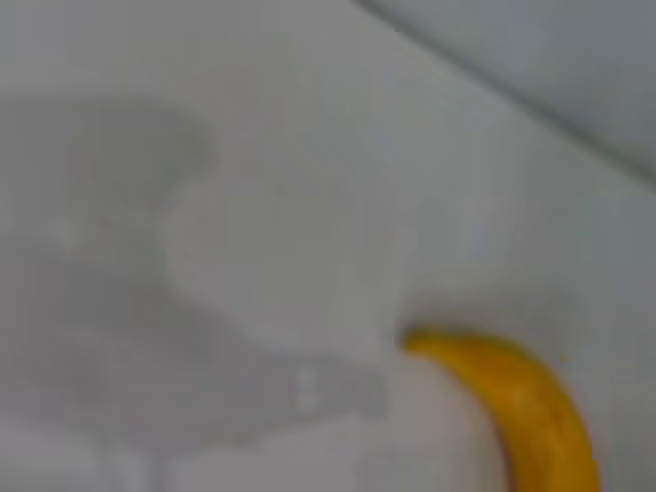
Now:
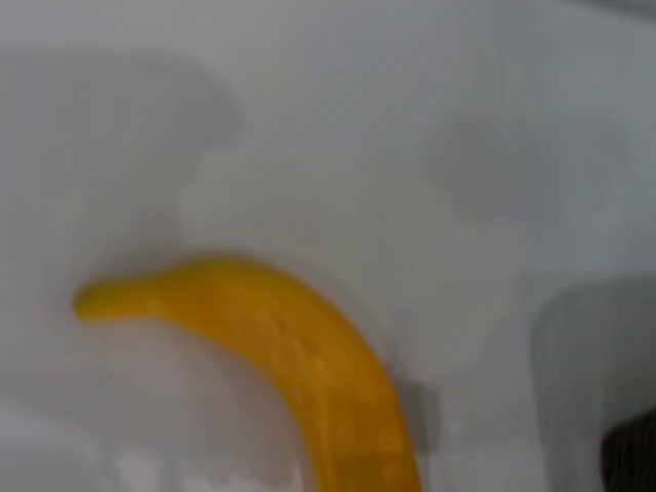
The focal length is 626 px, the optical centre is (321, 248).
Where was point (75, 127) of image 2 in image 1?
[427, 241]
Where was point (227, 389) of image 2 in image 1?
[471, 444]
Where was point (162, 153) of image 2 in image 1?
[469, 274]
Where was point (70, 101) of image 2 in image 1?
[428, 225]
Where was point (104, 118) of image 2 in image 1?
[443, 242]
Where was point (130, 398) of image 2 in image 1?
[417, 428]
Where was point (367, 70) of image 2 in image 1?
[592, 259]
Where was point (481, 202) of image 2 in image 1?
[643, 372]
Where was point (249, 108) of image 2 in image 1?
[522, 261]
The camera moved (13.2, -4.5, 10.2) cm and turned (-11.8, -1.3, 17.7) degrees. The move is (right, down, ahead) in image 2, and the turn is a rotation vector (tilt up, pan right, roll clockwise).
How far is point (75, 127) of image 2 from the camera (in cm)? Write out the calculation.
Same point in image 1: (427, 241)
Lens distortion: small
Without the rotation = (427, 241) rotated by (11.8, 1.3, -17.7) degrees = (417, 76)
Shift in x = 417 - 75 = 342 px
Pixels from centre = 417 - 321 = 96 px
Depth = (focal length · move right - pixels from centre · move ahead) / shift = (626 · 13.2 - 96 · 10.2) / 342 = (8263.2 - 979.2) / 342 = 7284 / 342 = 21.3 cm
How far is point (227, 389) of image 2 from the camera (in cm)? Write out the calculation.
Same point in image 1: (471, 444)
Lens distortion: small
Without the rotation = (471, 444) rotated by (11.8, 1.3, -17.7) degrees = (512, 257)
Shift in x = 512 - 227 = 285 px
Pixels from centre = 512 - 321 = 191 px
Depth = (focal length · move right - pixels from centre · move ahead) / shift = (626 · 13.2 - 191 · 10.2) / 285 = (8263.2 - 1948.2) / 285 = 6315 / 285 = 22.2 cm
